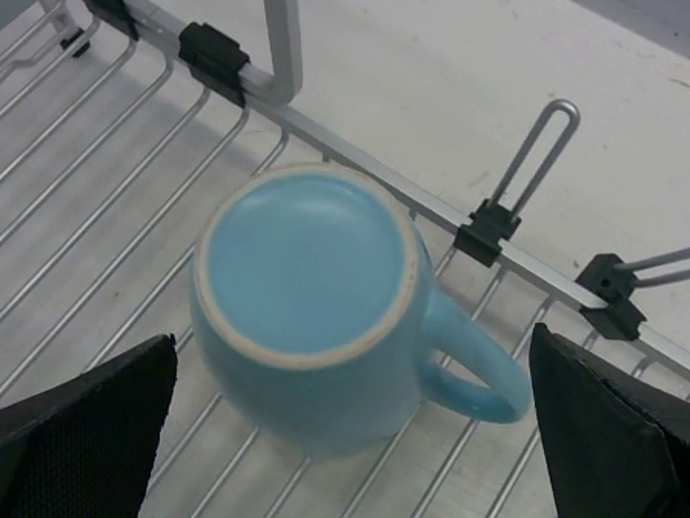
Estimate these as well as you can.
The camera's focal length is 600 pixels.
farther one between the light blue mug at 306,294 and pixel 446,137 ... Pixel 446,137.
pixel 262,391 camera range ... 6 inches.
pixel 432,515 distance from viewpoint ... 10 inches.
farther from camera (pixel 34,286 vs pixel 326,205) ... Pixel 34,286.
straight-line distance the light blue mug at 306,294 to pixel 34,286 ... 8 inches.
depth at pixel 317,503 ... 10 inches.
